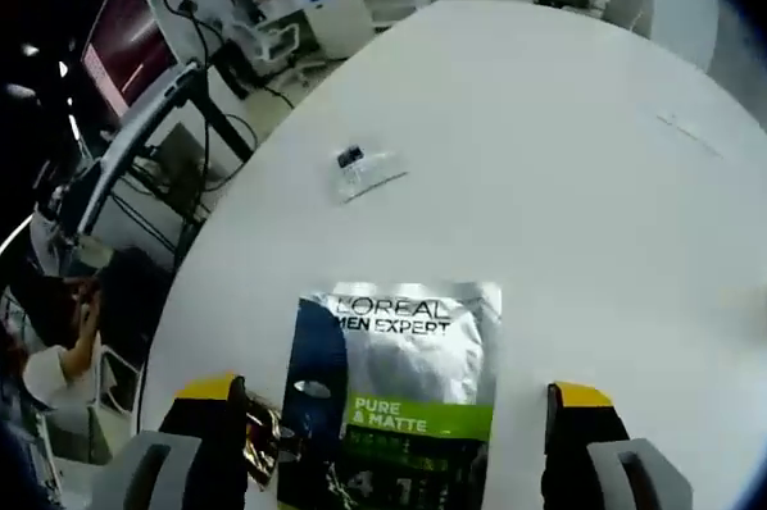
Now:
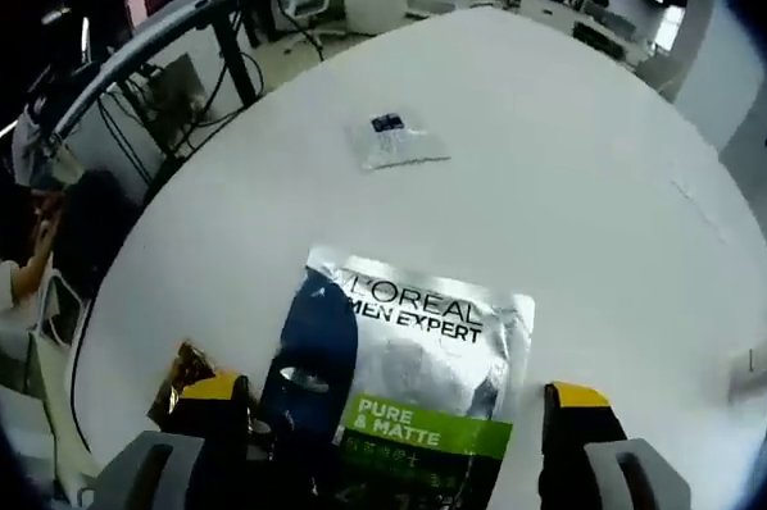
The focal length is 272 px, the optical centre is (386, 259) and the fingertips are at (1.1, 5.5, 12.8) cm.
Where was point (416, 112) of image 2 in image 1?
[375, 136]
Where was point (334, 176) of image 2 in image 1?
[315, 217]
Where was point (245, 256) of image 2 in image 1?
[256, 301]
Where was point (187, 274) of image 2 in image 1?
[215, 324]
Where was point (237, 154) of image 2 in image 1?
[237, 216]
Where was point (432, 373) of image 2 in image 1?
[410, 368]
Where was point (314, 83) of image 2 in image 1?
[289, 135]
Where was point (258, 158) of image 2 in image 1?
[254, 216]
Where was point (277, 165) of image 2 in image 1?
[270, 219]
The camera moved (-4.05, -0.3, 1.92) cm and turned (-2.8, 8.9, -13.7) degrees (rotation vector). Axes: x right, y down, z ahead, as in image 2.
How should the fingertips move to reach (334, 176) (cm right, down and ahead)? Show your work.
In image 1: (315, 217)
Lens distortion: small
Without the rotation = (315, 217) rotated by (2.8, -8.9, 13.7) degrees = (282, 179)
Disparity in x = 282 - 334 = -52 px
Pixels from centre = 282 - 386 = -104 px
Depth = (focal length * move right - pixels from centre * move ahead) / disparity = (272 * (-4.05) - (-104) * 1.92) / (-52) = (-1101.6 - (-199.68)) / (-52) = -901.92 / (-52) = 17.3 cm
Right of the camera ~ -3.5 cm
Down from the camera ~ -5.6 cm
Offset = (right, down, depth) - fingertips = (-3.5, -5.6, 17.3) - (1.1, 5.5, 12.8) = (-4.6, -11.1, 4.5) cm
Between the fingers? no
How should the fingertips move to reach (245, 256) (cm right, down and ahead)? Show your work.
In image 1: (256, 301)
Lens distortion: small
Without the rotation = (256, 301) rotated by (2.8, -8.9, 13.7) degrees = (195, 251)
Disparity in x = 195 - 245 = -50 px
Pixels from centre = 195 - 386 = -191 px
Depth = (focal length * move right - pixels from centre * move ahead) / disparity = (272 * (-4.05) - (-191) * 1.92) / (-50) = (-1101.6 - (-366.72)) / (-50) = -734.88 / (-50) = 14.7 cm
Right of the camera ~ -8.4 cm
Down from the camera ~ -0.2 cm
Offset = (right, down, depth) - fingertips = (-8.4, -0.2, 14.7) - (1.1, 5.5, 12.8) = (-9.5, -5.7, 1.9) cm
Between the fingers? no
